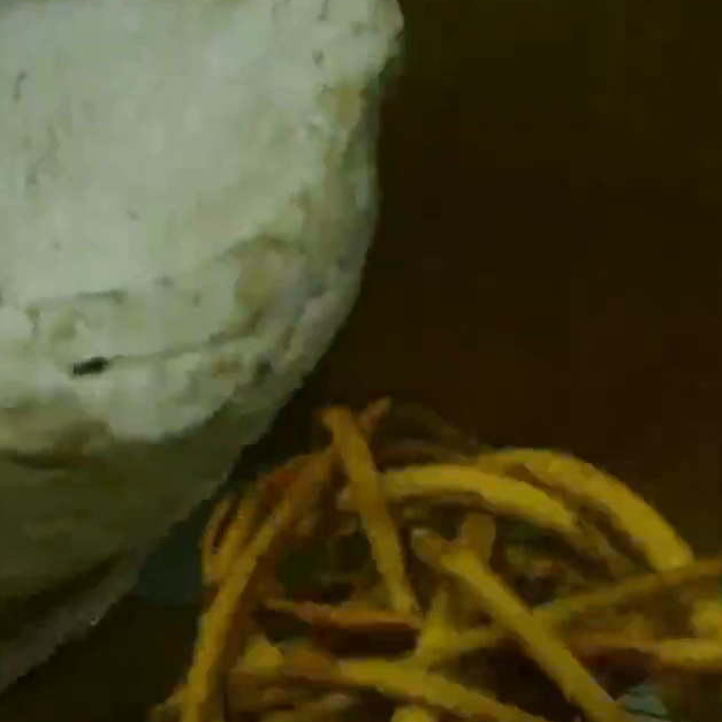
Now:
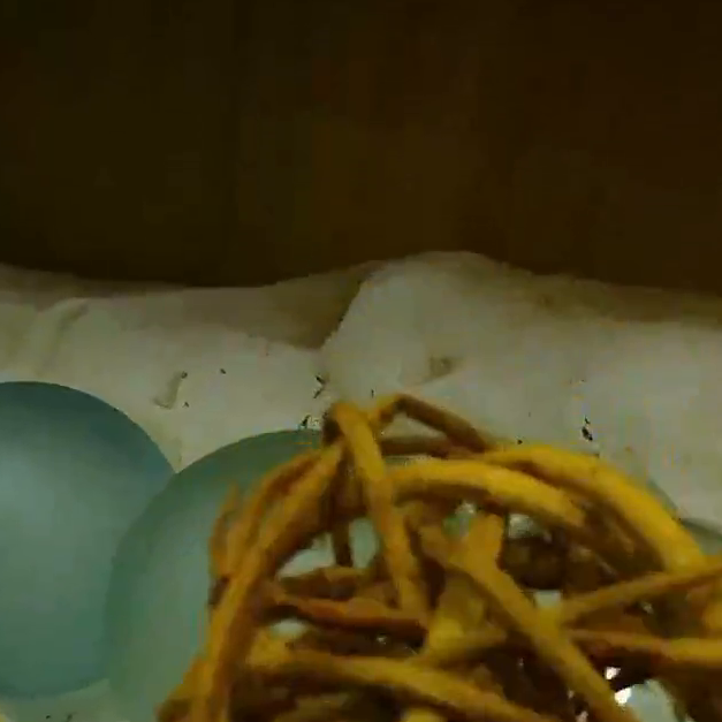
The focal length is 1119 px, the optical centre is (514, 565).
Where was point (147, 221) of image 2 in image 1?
out of view
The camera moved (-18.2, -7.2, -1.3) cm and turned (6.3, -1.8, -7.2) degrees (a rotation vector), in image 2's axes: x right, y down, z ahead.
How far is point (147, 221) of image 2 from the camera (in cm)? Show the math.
Match in image 1: out of view, so can't triangulate
Estimated depth ≈ 51.1 cm
